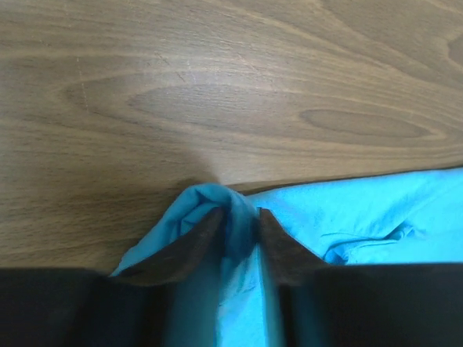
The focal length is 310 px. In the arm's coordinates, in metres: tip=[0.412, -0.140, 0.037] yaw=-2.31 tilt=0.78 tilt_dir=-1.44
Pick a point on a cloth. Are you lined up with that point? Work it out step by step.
Cloth: at (435, 216)
Spot straight below the gripper: (240, 213)
Error right in the image: about 0.246 m
Error up in the image: about -0.074 m
Image right, in the arm's axes = (cos(yaw), sin(yaw)) = (cos(-2.31), sin(-2.31)) = (-0.674, -0.739)
Image up, in the arm's axes = (-sin(yaw), cos(yaw)) = (0.739, -0.674)
Move = error right * image right + error up * image up = 0.246 * (-0.674, -0.739) + (-0.074) * (0.739, -0.674) = (-0.220, -0.132) m
New position = tip + move = (0.412, -0.140) + (-0.220, -0.132) = (0.192, -0.272) m
Distance to move = sqrt((-0.220)^2 + (-0.132)^2) = 0.257 m
Lined up (within 0.02 m)? 0.257 >= 0.02, so no
